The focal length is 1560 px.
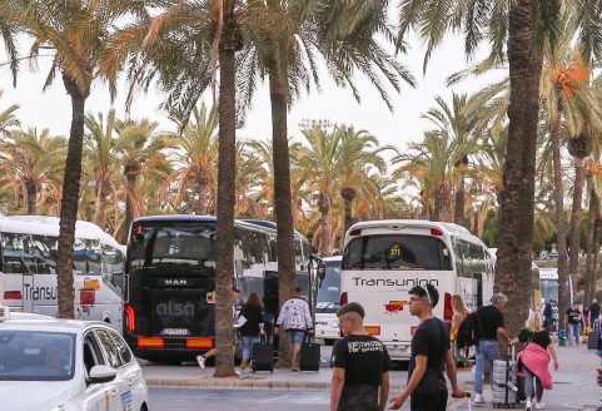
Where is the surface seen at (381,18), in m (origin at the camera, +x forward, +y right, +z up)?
(28.92, 1.49, 3.48)

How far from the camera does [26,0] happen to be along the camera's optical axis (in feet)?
112

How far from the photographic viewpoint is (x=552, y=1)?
88.2 feet

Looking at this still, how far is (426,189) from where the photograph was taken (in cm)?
7938

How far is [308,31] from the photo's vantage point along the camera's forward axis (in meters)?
34.8

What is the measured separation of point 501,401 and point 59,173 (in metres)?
53.6

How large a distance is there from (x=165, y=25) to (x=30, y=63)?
6.15 metres

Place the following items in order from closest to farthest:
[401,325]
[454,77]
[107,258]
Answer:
[401,325] → [107,258] → [454,77]

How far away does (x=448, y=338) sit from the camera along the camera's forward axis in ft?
43.5

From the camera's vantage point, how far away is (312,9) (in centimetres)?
2941

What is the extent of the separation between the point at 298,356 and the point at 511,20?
1127 cm

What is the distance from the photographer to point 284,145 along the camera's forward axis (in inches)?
1353

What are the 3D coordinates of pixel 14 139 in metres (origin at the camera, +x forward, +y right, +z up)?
(73.93, -13.36, 3.10)

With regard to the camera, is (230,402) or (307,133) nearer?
(230,402)

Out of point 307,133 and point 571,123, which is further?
point 307,133

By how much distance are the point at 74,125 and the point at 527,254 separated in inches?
594

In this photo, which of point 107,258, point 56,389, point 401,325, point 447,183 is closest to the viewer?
point 56,389

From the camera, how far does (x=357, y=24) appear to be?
28288 mm

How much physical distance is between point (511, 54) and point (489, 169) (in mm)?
45105

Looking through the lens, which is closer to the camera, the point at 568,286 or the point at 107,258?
the point at 107,258

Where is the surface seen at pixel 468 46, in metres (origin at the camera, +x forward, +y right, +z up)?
(29.52, 3.19, 3.01)

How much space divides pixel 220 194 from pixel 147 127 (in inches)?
1544

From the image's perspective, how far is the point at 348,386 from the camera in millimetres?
12198
